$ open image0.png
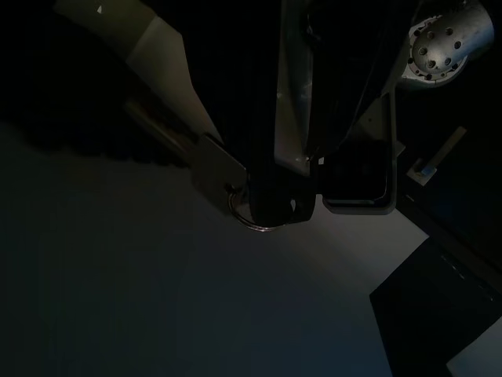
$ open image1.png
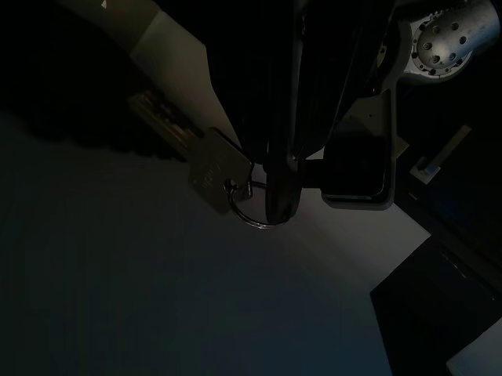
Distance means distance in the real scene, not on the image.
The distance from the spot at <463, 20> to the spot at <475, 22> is 0.9 cm.
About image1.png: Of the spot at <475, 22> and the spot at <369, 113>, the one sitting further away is the spot at <475, 22>.
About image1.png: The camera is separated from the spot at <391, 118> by 19.0 cm.
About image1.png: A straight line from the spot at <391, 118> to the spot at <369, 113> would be 1.4 cm long.
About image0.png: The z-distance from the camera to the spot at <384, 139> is 19.0 cm.
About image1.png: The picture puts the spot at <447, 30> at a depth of 28.7 cm.
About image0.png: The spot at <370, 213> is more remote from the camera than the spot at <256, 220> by 8.0 cm.
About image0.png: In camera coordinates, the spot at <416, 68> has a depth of 35.1 cm.
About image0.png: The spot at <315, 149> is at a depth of 10.1 cm.
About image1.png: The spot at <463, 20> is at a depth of 28.1 cm.
